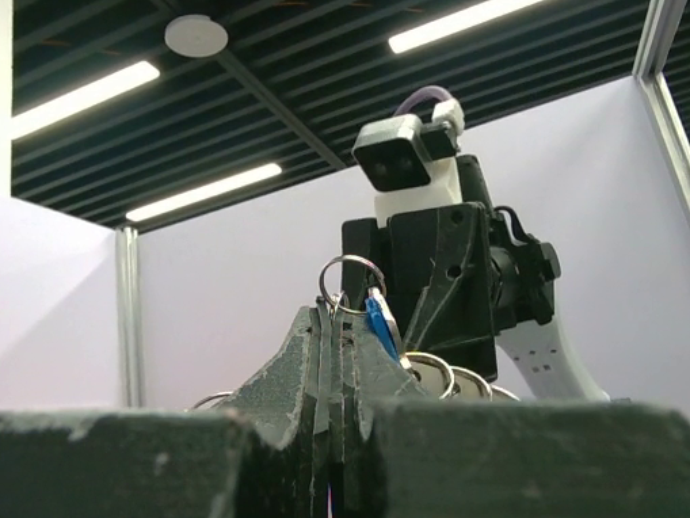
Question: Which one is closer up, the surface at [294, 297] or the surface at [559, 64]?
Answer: the surface at [294, 297]

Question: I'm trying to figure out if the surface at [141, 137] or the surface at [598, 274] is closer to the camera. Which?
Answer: the surface at [598, 274]

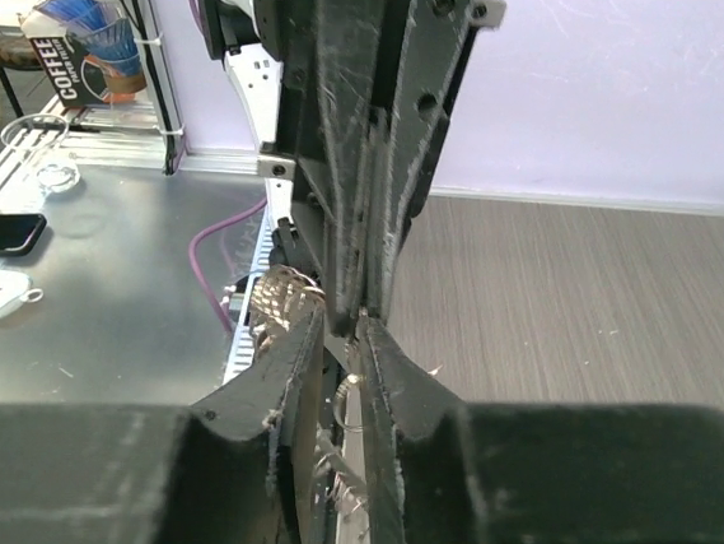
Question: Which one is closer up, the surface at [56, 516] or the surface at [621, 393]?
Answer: the surface at [56, 516]

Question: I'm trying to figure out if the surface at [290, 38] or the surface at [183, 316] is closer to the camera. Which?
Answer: the surface at [290, 38]

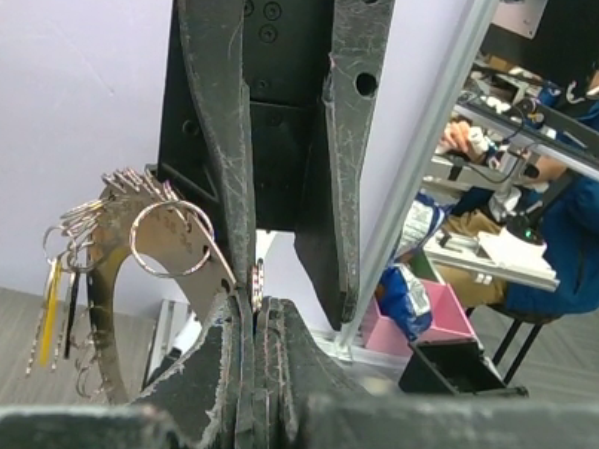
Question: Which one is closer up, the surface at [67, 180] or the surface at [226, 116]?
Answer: the surface at [226, 116]

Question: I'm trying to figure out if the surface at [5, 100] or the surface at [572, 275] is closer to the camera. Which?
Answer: the surface at [5, 100]

